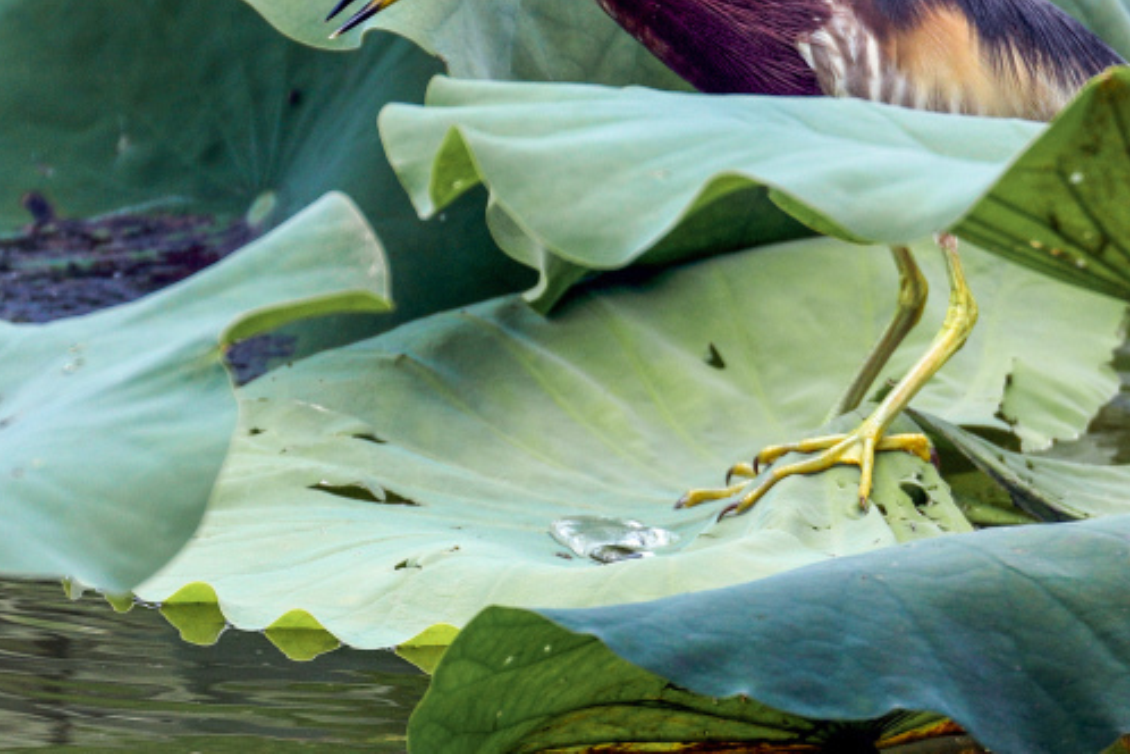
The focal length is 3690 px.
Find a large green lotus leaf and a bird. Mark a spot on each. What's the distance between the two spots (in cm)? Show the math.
Large green lotus leaf: at (600, 443), depth: about 173.7 cm
Bird: at (763, 39), depth: about 162.6 cm
Difference in the image plane: about 20.4 cm
Depth difference = 173.7 - 162.6 = 11.1 cm
Straight-line distance = sqrt(difference in the image plane^2 + depth difference^2) = sqrt(20.4^2 + 11.1^2) = 23.2 cm
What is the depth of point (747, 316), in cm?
183.8
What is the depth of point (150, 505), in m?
1.22
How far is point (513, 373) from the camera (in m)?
1.78
